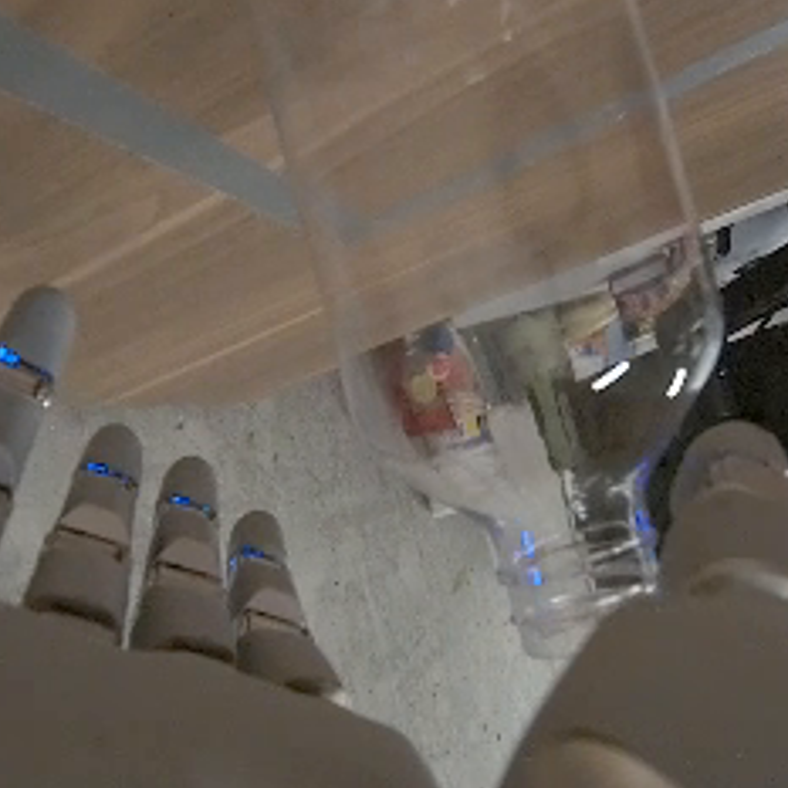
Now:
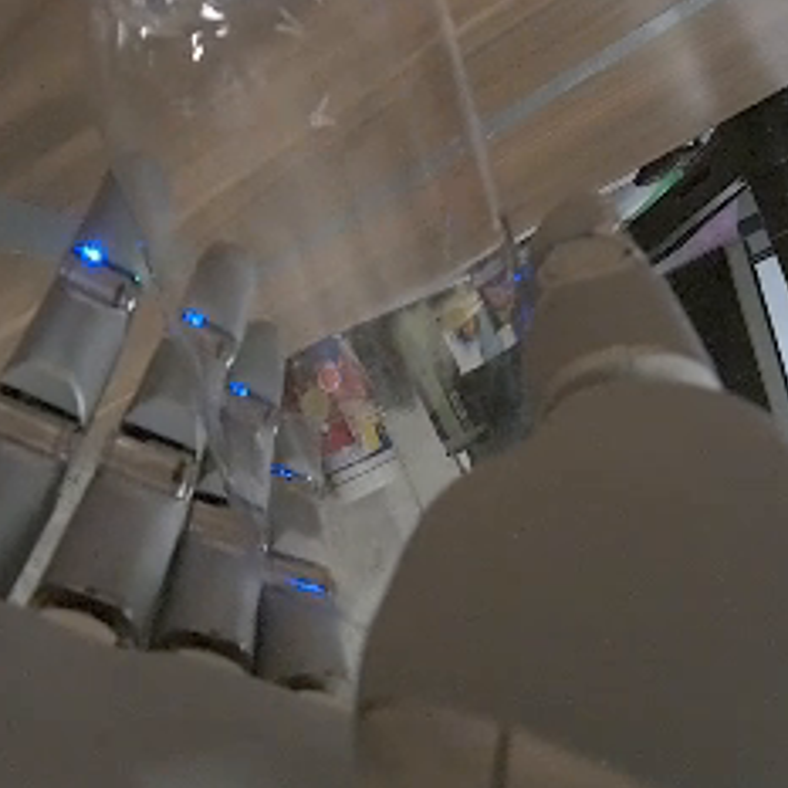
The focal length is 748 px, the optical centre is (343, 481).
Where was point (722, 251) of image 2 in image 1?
out of view
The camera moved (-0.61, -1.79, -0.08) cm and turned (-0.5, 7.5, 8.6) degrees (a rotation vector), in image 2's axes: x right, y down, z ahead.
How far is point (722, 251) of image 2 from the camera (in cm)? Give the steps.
Match in image 1: out of view, so can't triangulate
Depth by eye ≈ 73.9 cm
